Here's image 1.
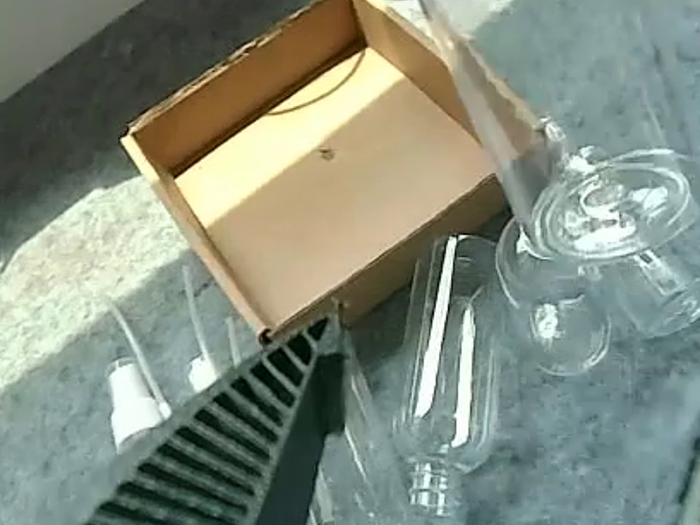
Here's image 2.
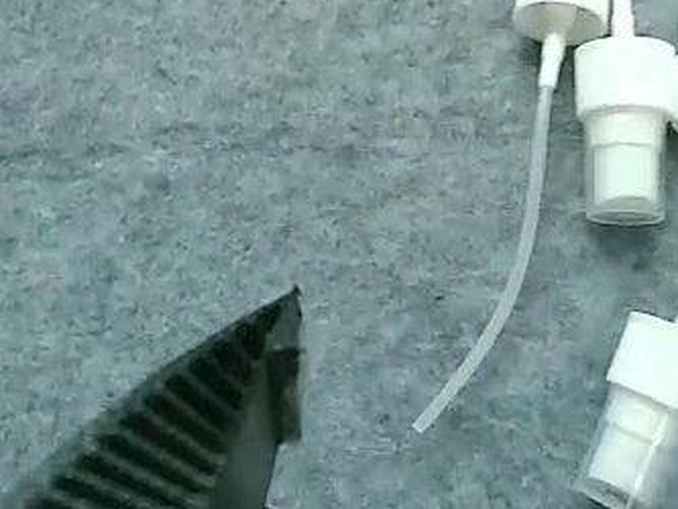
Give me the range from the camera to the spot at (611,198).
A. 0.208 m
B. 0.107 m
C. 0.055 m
A

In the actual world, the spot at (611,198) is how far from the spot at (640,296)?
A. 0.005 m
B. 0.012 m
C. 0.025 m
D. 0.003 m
C

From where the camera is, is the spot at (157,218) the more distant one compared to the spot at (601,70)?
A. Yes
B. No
A

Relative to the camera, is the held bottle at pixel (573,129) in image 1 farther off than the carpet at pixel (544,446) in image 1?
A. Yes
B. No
A

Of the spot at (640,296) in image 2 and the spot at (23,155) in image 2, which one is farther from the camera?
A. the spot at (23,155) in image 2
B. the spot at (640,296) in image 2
A

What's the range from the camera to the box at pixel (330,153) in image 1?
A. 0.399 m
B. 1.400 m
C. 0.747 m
A

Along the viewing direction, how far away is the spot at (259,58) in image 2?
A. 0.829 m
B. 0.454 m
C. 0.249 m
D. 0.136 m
C

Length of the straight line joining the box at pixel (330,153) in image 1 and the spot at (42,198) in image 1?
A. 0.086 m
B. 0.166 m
B

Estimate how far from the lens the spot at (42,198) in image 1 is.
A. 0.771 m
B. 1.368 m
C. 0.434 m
C

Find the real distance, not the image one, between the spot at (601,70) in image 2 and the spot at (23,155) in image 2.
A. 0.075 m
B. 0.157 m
B

